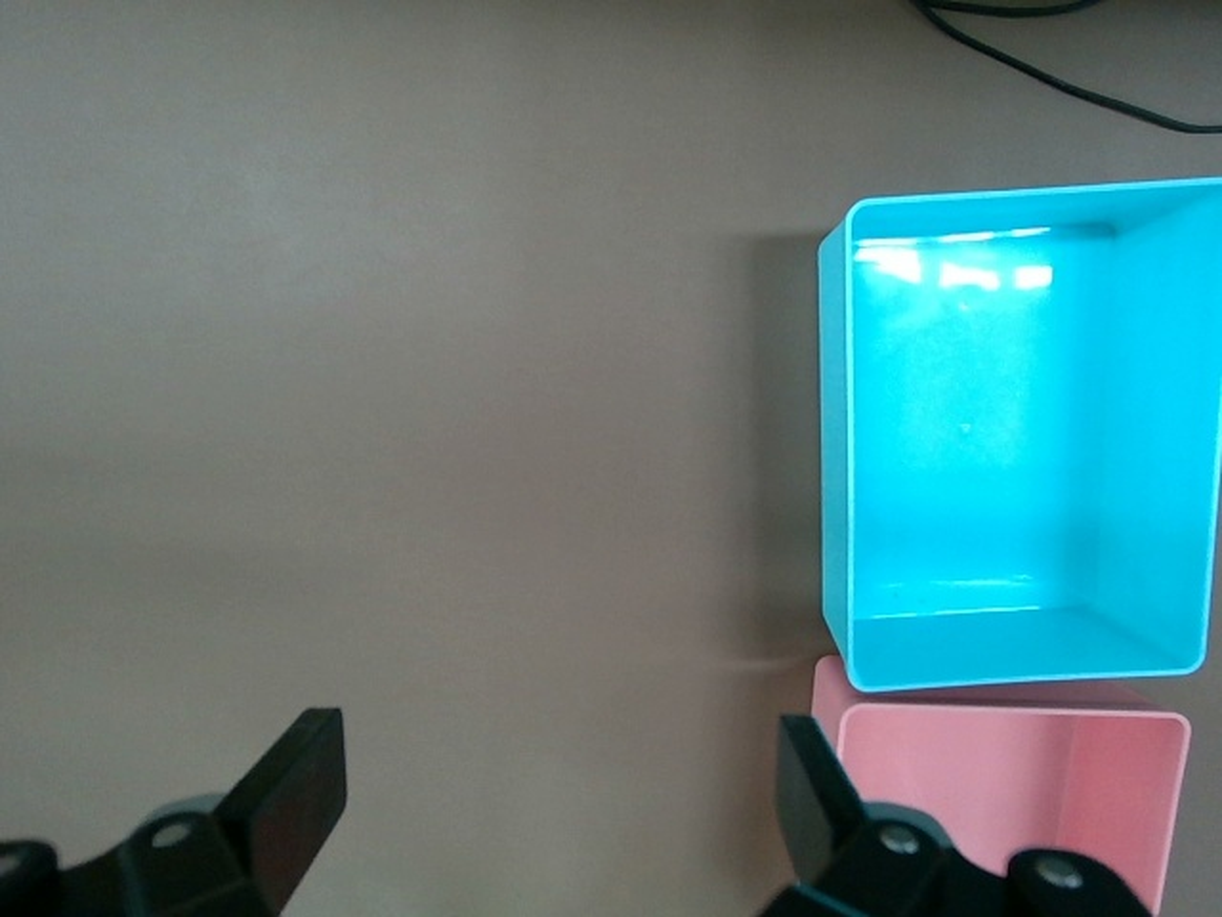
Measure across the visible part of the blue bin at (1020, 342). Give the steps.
Actual size ≈ 32.0 cm
Opposite edges: (1019, 192), (1026, 681)
Size in the image = sqrt((1026 - 1019)^2 + (681 - 192)^2) = 489 px
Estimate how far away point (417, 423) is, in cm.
56.6
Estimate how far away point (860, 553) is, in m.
0.586
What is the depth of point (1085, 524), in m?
0.580
